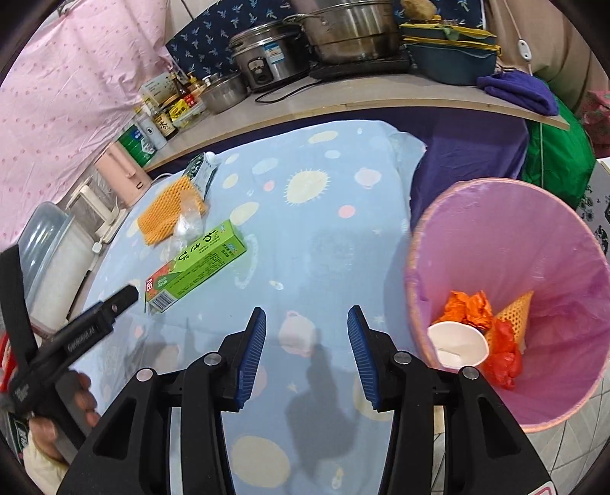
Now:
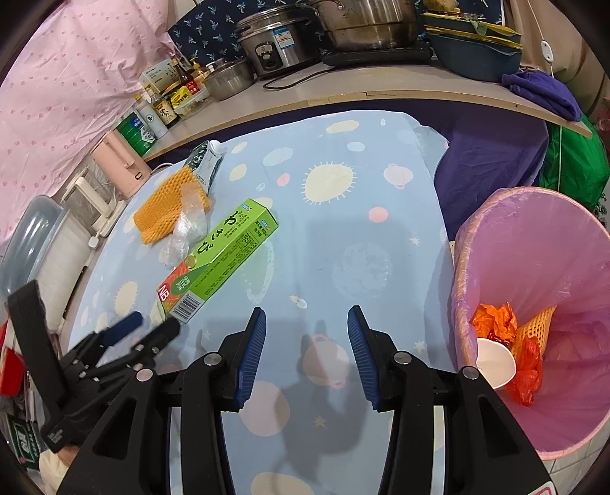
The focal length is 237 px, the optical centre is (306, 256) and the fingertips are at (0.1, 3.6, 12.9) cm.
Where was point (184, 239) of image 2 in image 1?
[183, 238]
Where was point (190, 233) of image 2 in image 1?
[188, 233]
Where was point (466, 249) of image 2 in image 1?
[417, 234]
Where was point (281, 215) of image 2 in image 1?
[266, 216]
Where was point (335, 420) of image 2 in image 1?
[305, 385]
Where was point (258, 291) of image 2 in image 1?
[244, 278]
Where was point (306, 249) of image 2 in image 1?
[285, 243]
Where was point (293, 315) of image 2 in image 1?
[271, 296]
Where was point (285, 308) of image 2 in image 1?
[265, 291]
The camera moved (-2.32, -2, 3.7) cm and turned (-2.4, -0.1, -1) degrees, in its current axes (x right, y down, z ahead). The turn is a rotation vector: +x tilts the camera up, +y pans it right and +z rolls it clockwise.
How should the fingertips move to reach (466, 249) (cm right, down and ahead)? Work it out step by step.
Match in image 1: (417, 234)
Lens distortion: too large to triangulate
Estimated depth ≈ 14.6 cm
Right of the camera ≈ 11.8 cm
Down from the camera ≈ -0.5 cm
Offset = (right, down, depth) − fingertips = (11.8, -0.5, 14.6) − (0.1, 3.6, 12.9) = (11.7, -4.1, 1.7) cm
Between the fingers? no
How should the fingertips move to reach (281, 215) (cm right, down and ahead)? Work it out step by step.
Match in image 1: (266, 216)
Lens distortion: too large to triangulate
Estimated depth ≈ 25.9 cm
Right of the camera = (x − centre x) × depth ÷ focal length = (281 − 306) × 25.9 ÷ 237 = -2.7 cm
Down from the camera = (y − centre y) × depth ÷ focal length = (215 − 256) × 25.9 ÷ 237 = -4.5 cm
Offset = (right, down, depth) − fingertips = (-2.7, -4.5, 25.9) − (0.1, 3.6, 12.9) = (-2.8, -8.1, 13.0) cm
Between the fingers? no
